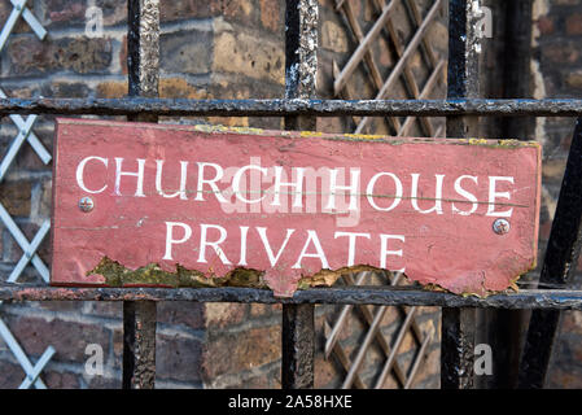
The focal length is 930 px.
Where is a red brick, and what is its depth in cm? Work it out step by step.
Location: (57, 337)
Edges: (9, 327), (108, 344)
Size in the image = √((108 - 9)² + (344 - 327)²) = 100 px
True size ≈ 17.9 cm
Distance from the camera = focal length × true size / size in the image = 930 × 17.9 / 100 = 166.5 cm
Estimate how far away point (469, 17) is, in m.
1.131
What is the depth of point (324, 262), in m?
1.087
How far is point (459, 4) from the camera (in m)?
1.135
